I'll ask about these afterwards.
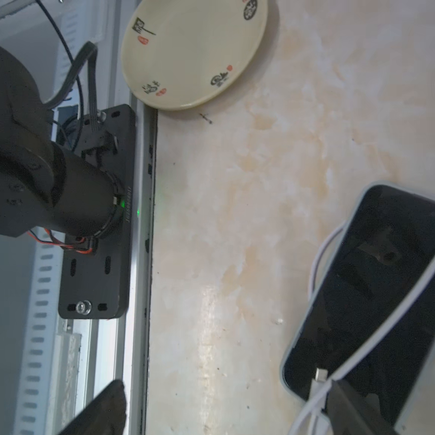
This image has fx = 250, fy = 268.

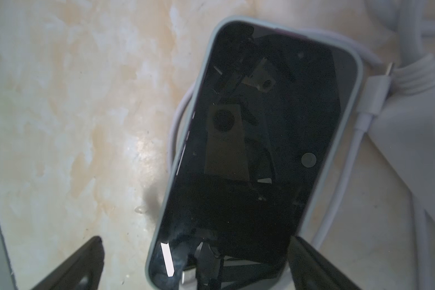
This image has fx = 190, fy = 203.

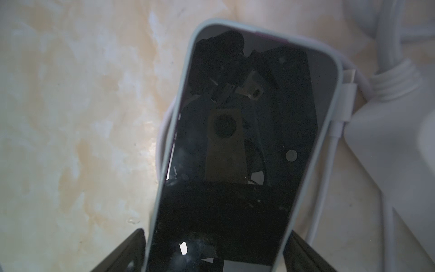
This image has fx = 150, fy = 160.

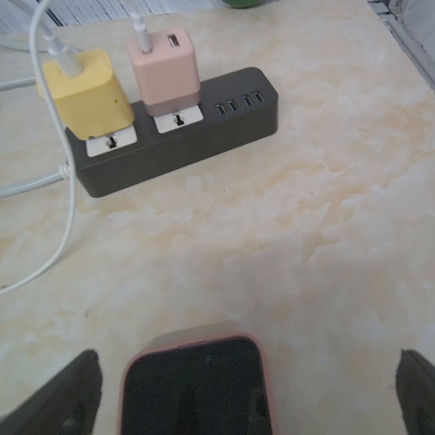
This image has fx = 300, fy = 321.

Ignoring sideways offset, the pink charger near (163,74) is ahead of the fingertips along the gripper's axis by 13.2 centimeters.
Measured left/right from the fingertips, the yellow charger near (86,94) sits 9.4 centimeters left.
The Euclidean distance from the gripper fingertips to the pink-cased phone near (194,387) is 7.1 centimeters.
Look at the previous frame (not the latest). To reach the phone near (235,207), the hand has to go right.
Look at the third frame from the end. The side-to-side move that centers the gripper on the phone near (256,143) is 3.0 centimeters right.
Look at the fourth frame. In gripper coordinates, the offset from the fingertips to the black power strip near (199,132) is 3.8 centimeters left, 2.3 centimeters up and 13.8 centimeters forward.
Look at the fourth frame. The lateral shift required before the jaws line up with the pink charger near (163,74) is 5.6 centimeters left.
